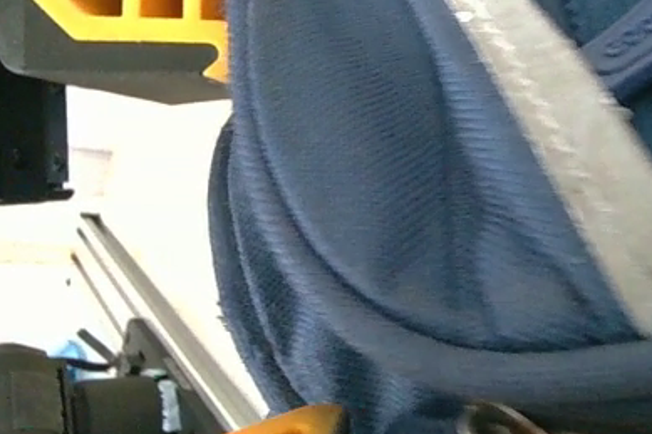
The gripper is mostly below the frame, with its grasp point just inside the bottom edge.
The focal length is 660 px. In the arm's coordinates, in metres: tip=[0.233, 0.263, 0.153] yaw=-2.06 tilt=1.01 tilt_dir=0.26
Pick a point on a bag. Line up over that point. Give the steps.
Bag: pixel (560, 277)
Spot straight below the gripper: (409, 431)
Gap right in the image ≈ 0.030 m
Gap up in the image ≈ 0.020 m
Image right, in the arm's axes = (cos(yaw), sin(yaw)) = (cos(-2.06), sin(-2.06)) = (-0.470, -0.883)
Image up, in the arm's axes = (-sin(yaw), cos(yaw)) = (0.883, -0.470)
Move = gap right · image right + gap up · image up = 0.030 · (-0.470, -0.883) + 0.020 · (0.883, -0.470) = (0.004, -0.036) m
Target = tip + move = (0.233, 0.263) + (0.004, -0.036) = (0.237, 0.227) m
Length of the move = √(0.004² + (-0.036)²) = 0.036 m
Lined up before the move (within 0.02 m)? 0.036 ≥ 0.02, so no
